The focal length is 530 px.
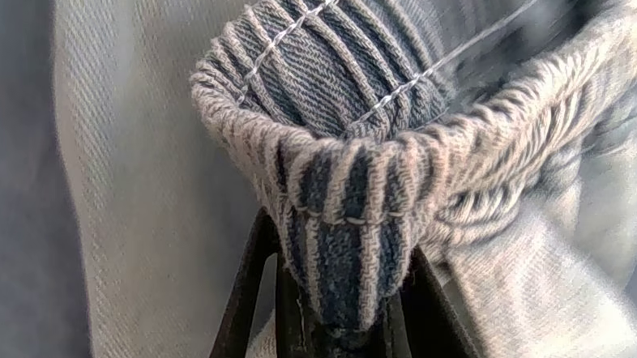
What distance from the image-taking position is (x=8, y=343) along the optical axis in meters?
0.14

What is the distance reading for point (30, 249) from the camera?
13.6cm

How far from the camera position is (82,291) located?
14.7cm

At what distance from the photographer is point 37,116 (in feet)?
0.43

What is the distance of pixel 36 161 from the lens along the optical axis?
5.24 inches

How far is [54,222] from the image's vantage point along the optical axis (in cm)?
13.8

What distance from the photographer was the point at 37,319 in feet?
0.45
